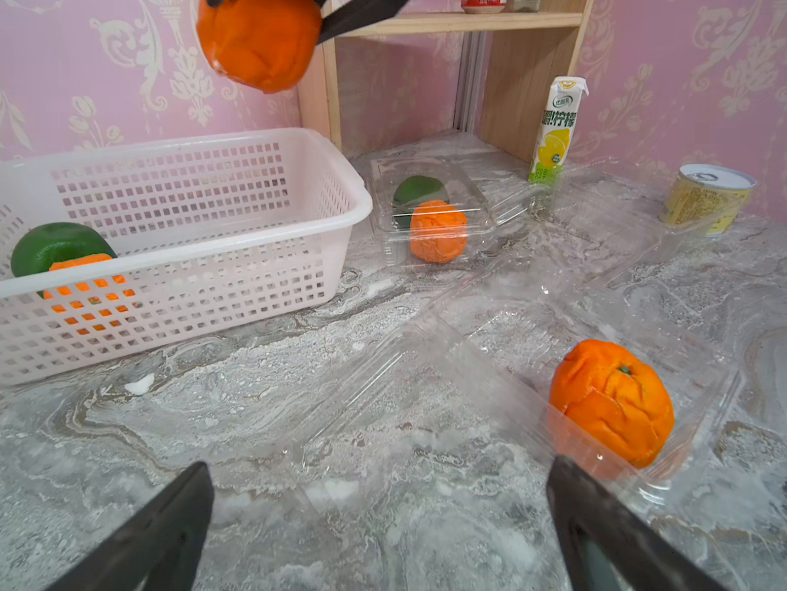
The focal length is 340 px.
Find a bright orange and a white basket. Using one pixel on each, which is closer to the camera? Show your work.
Bright orange: pixel (258, 31), depth: about 19.3 cm
White basket: pixel (224, 217), depth: about 45.6 cm
Compare the depths: 19.3 < 45.6
Closer: bright orange
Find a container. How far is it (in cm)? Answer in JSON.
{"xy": [711, 190], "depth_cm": 41.2}
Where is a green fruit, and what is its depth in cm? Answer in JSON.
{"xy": [56, 242], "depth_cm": 30.8}
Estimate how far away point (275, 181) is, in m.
0.47
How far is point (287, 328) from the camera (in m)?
0.33
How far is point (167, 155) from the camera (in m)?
0.41
